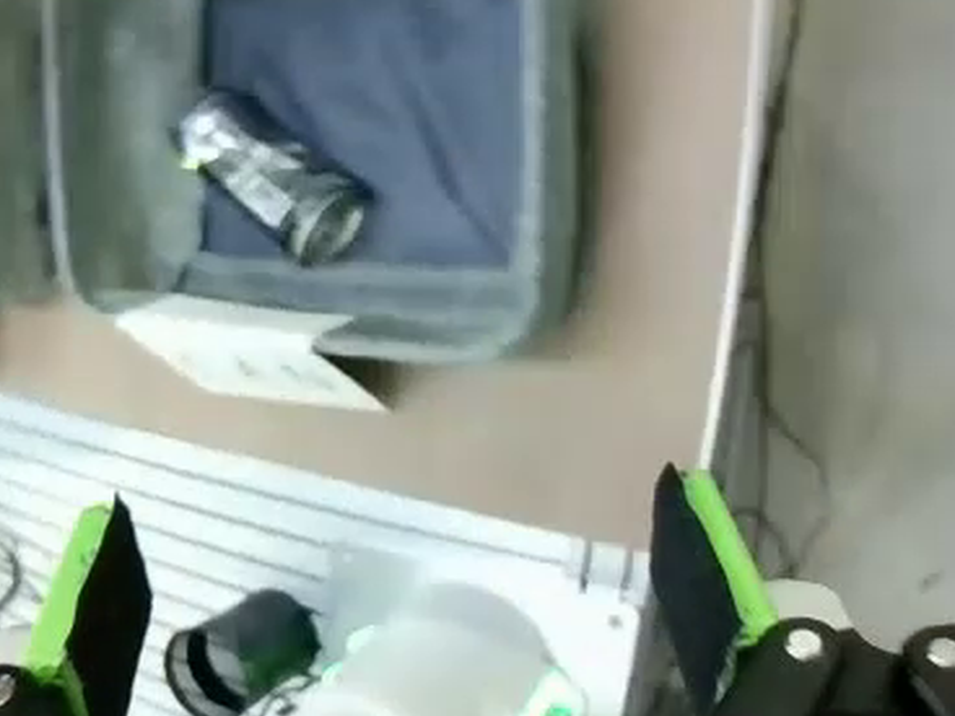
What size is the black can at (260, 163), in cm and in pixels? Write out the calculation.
Real size ≈ 12.1 cm
Opposite edges: (195, 107), (352, 242)
Size in the image = √((352 - 195)² + (242 - 107)²) = 207 px
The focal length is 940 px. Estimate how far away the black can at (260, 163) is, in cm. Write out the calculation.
Distance from the camera = focal length × real size / size in the image = 940 × 12.1 / 207 = 54.9 cm
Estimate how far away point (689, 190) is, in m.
0.448
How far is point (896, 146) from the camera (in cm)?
110.6
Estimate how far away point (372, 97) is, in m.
0.519
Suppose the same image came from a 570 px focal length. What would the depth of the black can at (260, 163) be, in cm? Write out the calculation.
Distance from the camera = focal length × real size / size in the image = 570 × 12.1 / 207 = 33.3 cm
